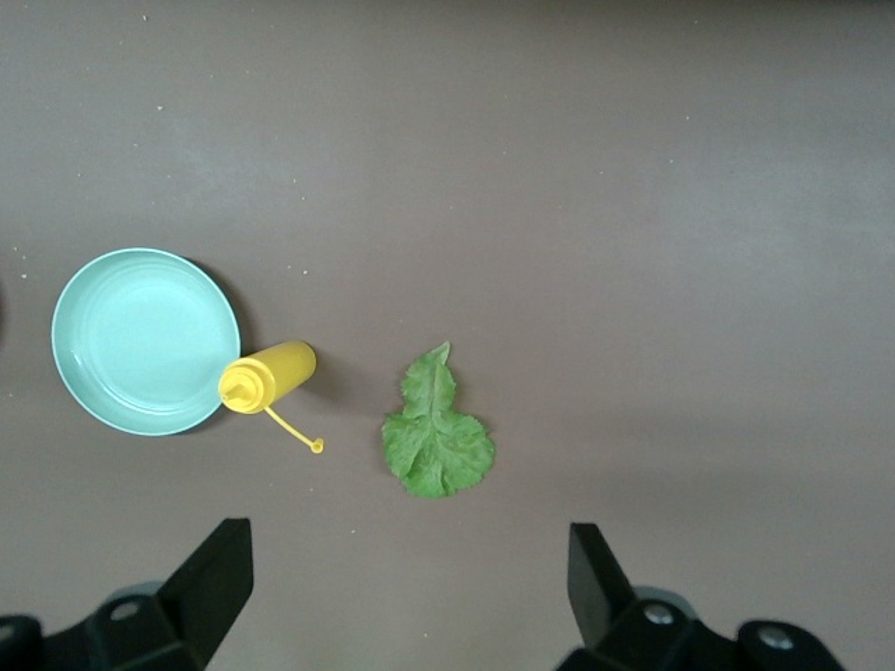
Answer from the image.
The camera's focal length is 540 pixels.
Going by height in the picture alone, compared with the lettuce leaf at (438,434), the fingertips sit lower.
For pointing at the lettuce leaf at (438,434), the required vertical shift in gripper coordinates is down.
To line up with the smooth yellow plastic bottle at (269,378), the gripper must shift left.
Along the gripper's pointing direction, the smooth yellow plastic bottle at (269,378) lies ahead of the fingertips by 29 cm.
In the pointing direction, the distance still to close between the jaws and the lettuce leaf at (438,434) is 41 cm.
